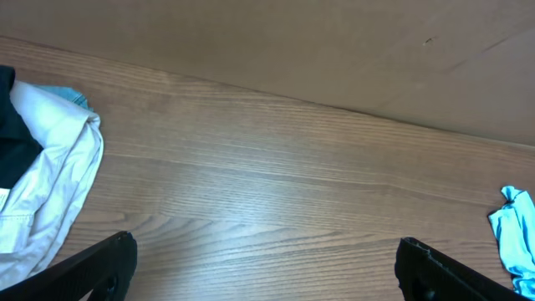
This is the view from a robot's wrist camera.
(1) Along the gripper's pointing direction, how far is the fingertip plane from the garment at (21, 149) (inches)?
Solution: ~8 inches
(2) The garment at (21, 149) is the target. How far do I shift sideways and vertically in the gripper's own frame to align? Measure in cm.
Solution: 29 centimetres to the left, 6 centimetres down
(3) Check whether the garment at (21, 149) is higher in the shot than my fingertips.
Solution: yes
